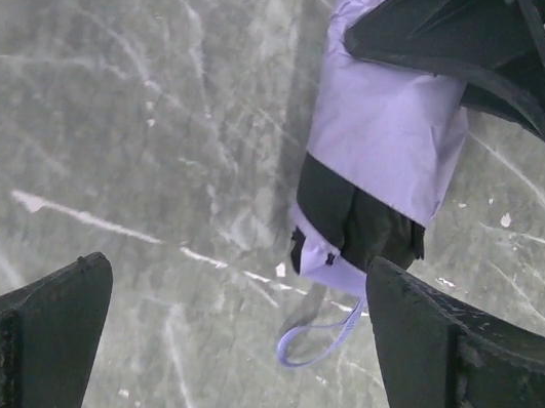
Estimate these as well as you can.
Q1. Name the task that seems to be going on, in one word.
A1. Grasping

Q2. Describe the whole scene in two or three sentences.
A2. A lavender and black fabric item with a thin cord loop at one end lies on a grey, marble-patterned surface. A black object at the upper right overlaps the fabric item. Two dark gripper fingers show at the lower left and lower right.

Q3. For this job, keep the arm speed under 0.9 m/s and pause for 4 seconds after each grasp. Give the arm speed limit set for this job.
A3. Under 0.9 m/s

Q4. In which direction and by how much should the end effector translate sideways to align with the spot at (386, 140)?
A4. right: 6.7 centimeters

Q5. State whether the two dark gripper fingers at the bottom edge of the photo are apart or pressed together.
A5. Spread apart

